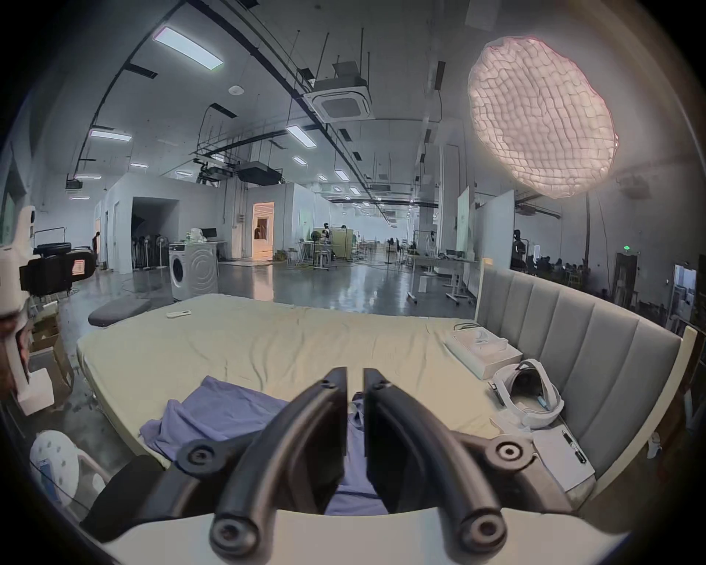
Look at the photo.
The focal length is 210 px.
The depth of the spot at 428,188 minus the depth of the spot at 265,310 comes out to 5.49 m.
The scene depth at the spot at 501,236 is 2.47 m.
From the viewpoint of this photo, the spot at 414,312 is 2.79 m away.
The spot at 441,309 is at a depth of 2.94 m.
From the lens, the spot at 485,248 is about 3.16 m away.
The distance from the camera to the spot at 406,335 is 0.96 m.
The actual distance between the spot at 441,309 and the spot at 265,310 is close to 2.56 m.
